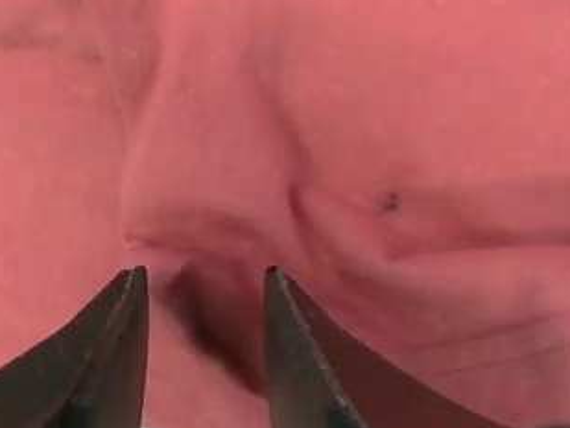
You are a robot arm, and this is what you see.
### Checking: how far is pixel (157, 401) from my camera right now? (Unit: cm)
roughly 18 cm

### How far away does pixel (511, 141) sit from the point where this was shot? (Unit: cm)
roughly 17 cm

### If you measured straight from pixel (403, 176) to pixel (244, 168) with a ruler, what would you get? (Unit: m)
roughly 0.04 m

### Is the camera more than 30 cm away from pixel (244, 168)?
no

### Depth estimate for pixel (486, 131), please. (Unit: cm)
roughly 17 cm

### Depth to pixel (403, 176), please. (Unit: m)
roughly 0.17 m

